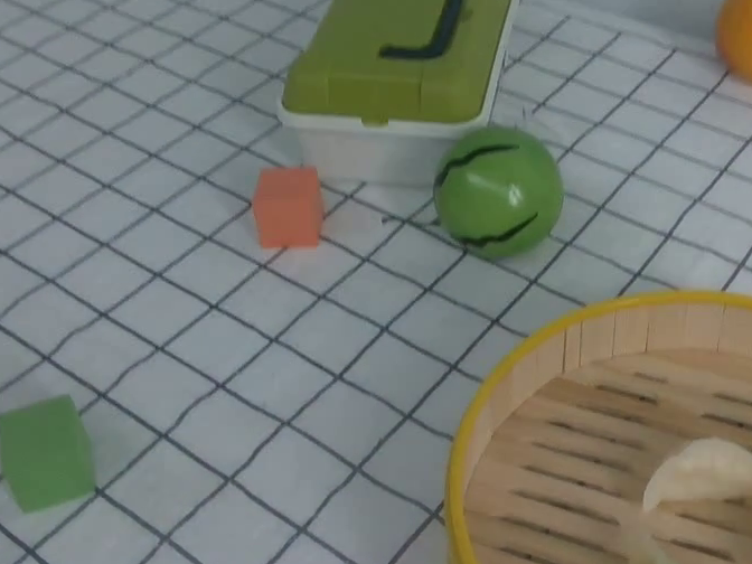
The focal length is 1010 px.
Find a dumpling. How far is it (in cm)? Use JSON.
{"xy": [711, 469], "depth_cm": 43.3}
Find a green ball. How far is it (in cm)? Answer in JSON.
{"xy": [497, 178], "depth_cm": 53.4}
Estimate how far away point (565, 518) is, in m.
0.423
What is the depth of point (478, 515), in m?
0.422
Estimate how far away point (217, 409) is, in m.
0.475
